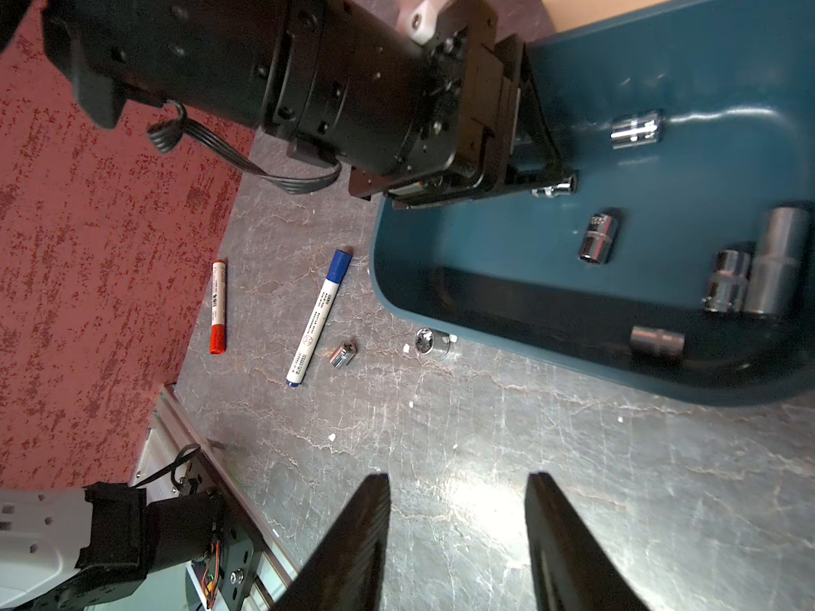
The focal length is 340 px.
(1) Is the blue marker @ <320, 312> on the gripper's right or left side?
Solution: left
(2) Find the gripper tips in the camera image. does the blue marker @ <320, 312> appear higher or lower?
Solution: higher
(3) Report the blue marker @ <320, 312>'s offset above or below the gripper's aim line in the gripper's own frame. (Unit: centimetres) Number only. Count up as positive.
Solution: -8.5
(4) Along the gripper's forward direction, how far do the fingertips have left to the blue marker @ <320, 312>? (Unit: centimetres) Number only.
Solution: 25.5
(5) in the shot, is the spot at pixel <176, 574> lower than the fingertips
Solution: yes
